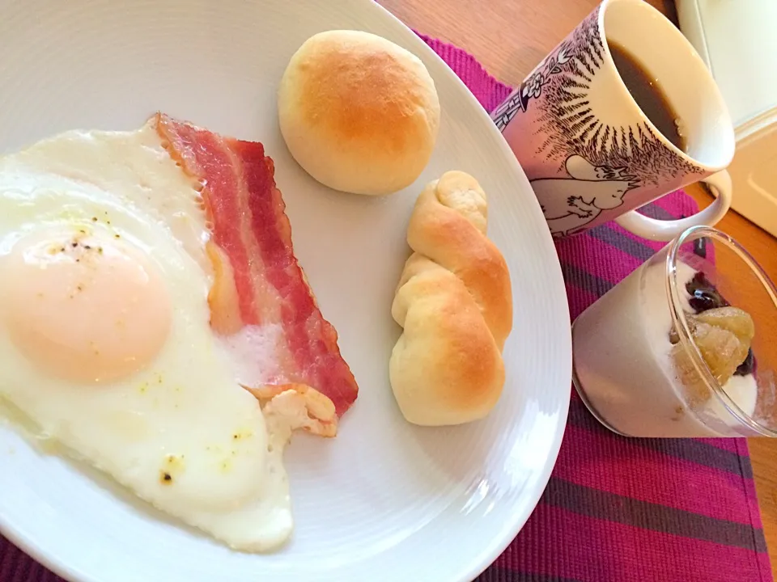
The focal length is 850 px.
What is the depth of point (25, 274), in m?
0.265
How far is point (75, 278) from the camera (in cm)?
27.0
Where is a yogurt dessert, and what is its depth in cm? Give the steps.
Position in the image: (660, 359)
Opposite edges: (575, 320), (757, 394)
Apparent size = sqrt((757 - 575)^2 + (394 - 320)^2) = 196 px
Actual size ≈ 8.1 cm
Distance = focal length * actual size / apparent size = 850 * 8.1 / 196 = 35.1 cm
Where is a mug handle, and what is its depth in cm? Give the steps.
Position in the image: (682, 223)
Opposite edges: (629, 231), (730, 194)
Apparent size = sqrt((730 - 629)^2 + (231 - 194)^2) = 108 px
Actual size ≈ 4.8 cm
Distance = focal length * actual size / apparent size = 850 * 4.8 / 108 = 37.8 cm
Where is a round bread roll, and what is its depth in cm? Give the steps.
Position in the image: (358, 112)
Opposite edges: (302, 46), (415, 179)
Apparent size = sqrt((415 - 302)^2 + (179 - 46)^2) = 175 px
Actual size ≈ 6.6 cm
Distance = focal length * actual size / apparent size = 850 * 6.6 / 175 = 32.1 cm
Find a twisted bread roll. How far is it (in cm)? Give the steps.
Position in the image: (449, 309)
Opposite edges: (447, 423), (456, 171)
Apparent size = sqrt((456 - 447)^2 + (423 - 171)^2) = 252 px
Actual size ≈ 9.5 cm
Distance = focal length * actual size / apparent size = 850 * 9.5 / 252 = 32.0 cm
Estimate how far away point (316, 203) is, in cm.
33.7
